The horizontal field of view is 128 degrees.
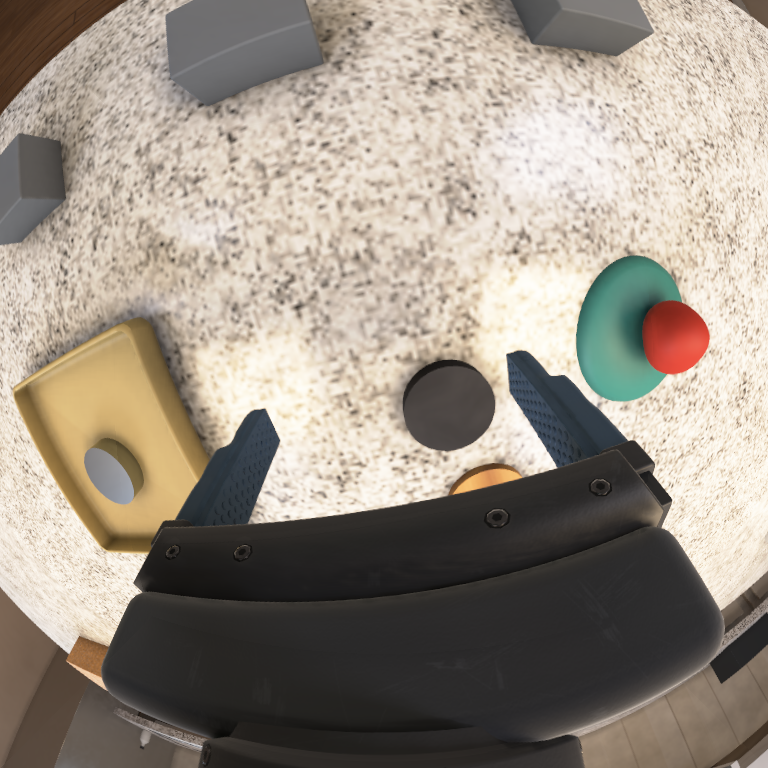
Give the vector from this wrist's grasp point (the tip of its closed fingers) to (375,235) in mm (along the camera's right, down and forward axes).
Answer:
(-6, -94, 36)

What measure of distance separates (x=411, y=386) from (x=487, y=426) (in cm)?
5.9

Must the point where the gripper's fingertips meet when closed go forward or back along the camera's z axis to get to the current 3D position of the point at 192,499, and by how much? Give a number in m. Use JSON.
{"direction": "back", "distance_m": 0.052}

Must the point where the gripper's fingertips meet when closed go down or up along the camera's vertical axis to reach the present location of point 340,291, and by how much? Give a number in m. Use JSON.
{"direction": "up", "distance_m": 0.063}

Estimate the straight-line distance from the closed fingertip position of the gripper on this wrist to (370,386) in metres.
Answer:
0.071

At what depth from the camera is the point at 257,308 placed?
20.2cm

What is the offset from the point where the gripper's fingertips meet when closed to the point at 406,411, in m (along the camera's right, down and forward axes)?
(0.013, 0.010, 0.062)

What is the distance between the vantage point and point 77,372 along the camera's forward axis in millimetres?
208

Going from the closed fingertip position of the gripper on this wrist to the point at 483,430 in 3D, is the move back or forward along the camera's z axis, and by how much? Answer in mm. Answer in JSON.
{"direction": "forward", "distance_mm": 68}

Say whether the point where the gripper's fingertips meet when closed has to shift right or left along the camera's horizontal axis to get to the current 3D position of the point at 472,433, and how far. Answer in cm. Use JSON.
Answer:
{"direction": "right", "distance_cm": 5.8}

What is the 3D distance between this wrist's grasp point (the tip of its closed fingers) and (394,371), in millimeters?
69

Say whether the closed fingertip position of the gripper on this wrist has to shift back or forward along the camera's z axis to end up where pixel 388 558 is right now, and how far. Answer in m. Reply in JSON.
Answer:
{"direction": "back", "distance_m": 0.099}

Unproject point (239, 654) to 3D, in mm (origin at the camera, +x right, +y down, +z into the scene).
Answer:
(-23, 43, 39)

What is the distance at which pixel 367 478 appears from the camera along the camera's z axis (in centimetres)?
24.9

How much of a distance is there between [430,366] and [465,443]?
0.058 meters

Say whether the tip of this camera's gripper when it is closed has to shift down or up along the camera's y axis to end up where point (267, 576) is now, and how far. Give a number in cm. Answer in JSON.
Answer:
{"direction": "down", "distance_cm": 2.8}

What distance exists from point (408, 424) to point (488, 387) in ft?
0.184

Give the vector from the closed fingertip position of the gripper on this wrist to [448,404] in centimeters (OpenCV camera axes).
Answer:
(3.9, 0.6, 6.0)

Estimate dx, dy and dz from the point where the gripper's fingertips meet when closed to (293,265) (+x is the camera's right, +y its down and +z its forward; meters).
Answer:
(-0.055, -0.078, 0.041)

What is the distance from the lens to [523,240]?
7.46 inches
